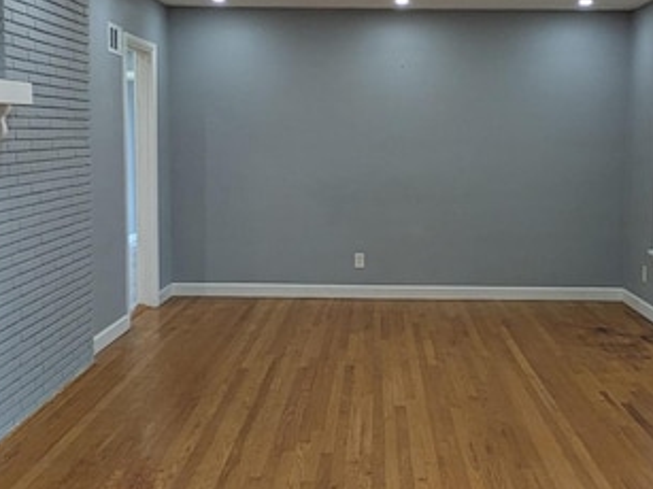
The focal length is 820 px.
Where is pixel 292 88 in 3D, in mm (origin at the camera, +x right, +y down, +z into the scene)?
(-299, -1419, 7413)

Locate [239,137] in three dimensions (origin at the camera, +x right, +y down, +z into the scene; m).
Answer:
(-0.78, -0.98, 7.49)

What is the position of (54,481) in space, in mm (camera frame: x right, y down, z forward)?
(-1159, 1014, 3636)

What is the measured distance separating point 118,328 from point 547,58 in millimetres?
4330

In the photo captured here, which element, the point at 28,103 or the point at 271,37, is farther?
the point at 271,37

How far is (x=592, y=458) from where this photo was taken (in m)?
3.76

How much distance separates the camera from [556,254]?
292 inches

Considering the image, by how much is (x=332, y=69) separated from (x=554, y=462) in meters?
4.58

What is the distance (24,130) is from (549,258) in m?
4.83

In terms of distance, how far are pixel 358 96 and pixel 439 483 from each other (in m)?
4.54

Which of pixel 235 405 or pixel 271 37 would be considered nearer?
pixel 235 405

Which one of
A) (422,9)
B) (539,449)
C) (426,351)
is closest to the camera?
(539,449)

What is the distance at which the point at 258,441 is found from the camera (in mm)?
4042

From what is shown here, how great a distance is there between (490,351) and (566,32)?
10.5ft

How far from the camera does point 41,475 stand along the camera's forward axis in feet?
12.2

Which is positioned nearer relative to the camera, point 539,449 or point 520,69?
point 539,449

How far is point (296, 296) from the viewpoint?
763cm

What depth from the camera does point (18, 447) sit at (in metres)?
4.03

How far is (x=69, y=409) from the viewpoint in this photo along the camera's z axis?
457 centimetres

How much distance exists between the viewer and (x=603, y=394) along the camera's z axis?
4715 mm

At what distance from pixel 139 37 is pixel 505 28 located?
317 centimetres

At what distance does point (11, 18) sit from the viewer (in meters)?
4.15

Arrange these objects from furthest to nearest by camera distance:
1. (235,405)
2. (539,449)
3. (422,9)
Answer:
1. (422,9)
2. (235,405)
3. (539,449)
